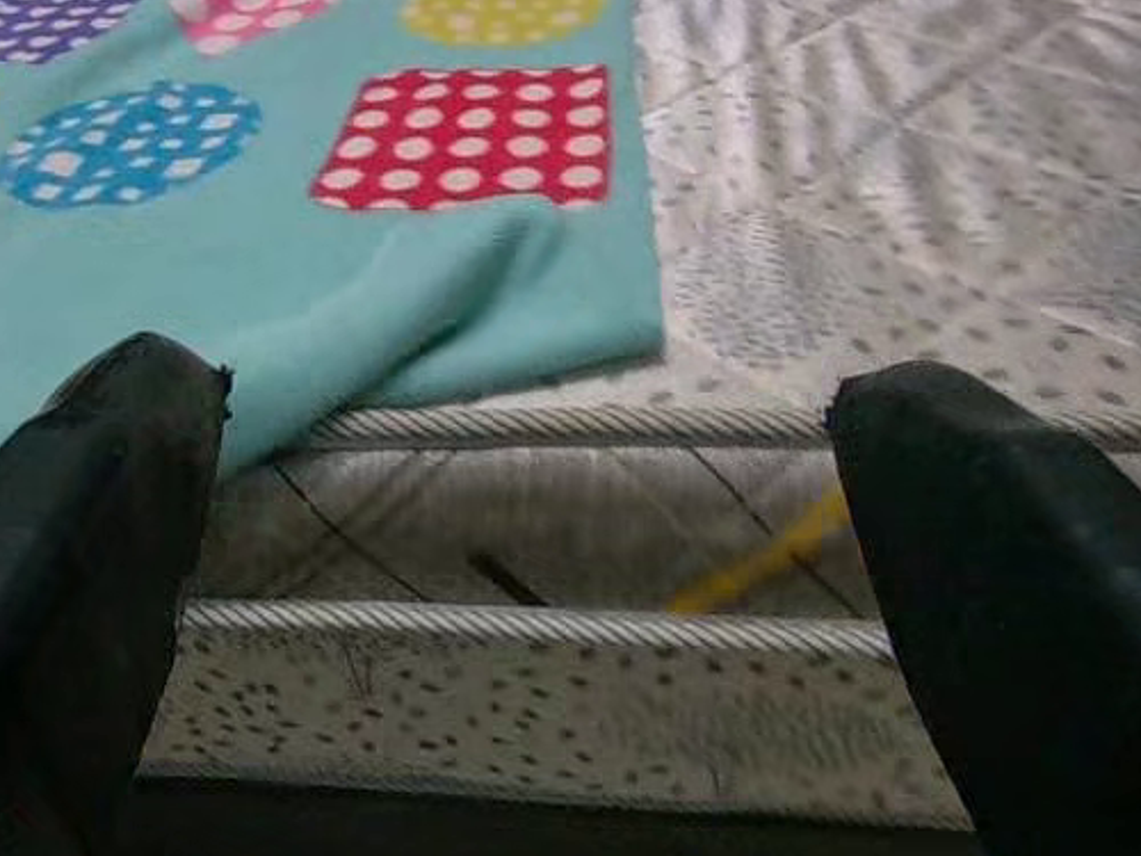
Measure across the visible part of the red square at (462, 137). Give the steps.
Physical span: about 13.2 cm
Edge pixels: (337, 140), (609, 135)
Span in the image = sqrt((609 - 337)^2 + (140 - 135)^2) = 272 px
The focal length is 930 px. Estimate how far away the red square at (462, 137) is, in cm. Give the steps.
Distance = focal length * physical span / span in the image = 930 * 13.2 / 272 = 45.1 cm
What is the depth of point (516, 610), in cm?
30.1
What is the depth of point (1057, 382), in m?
0.294
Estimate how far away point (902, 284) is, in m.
0.341
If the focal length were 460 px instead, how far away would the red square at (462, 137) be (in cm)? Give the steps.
Distance = focal length * physical span / span in the image = 460 * 13.2 / 272 = 22.3 cm
